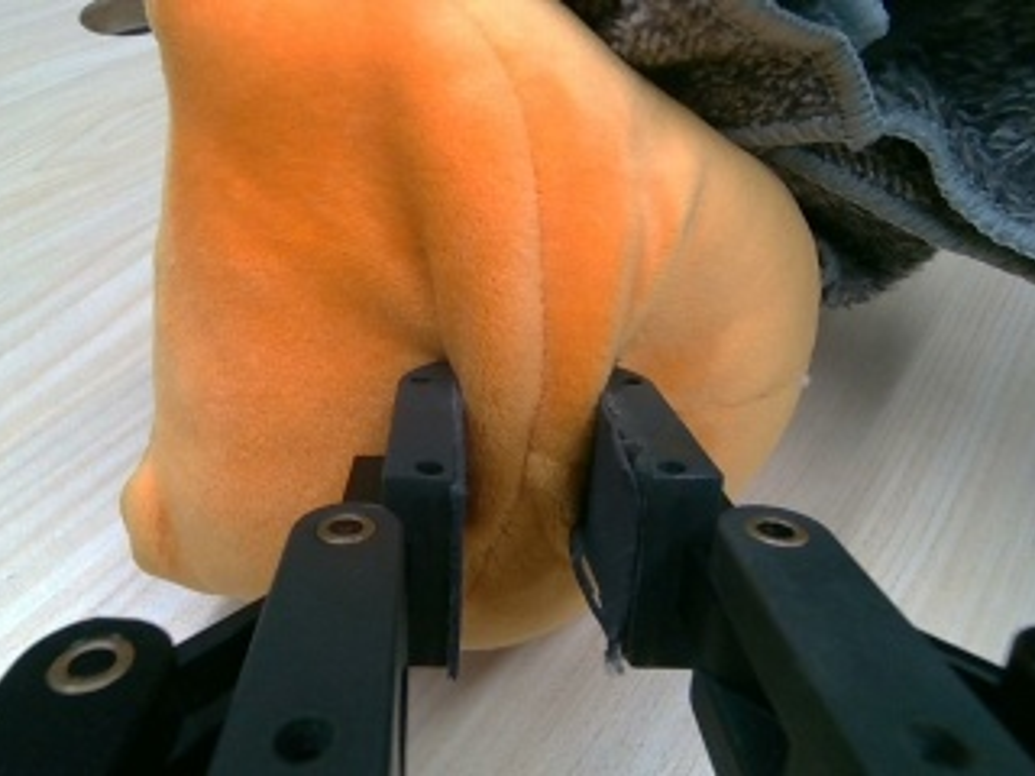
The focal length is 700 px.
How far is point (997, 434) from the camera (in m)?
0.195
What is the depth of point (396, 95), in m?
0.086
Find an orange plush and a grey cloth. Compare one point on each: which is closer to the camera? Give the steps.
Orange plush: at (451, 202), depth: about 8.7 cm
Grey cloth: at (936, 114), depth: about 12.8 cm
Compare the depths: 8.7 < 12.8
Closer to the camera: orange plush
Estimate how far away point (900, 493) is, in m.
0.182
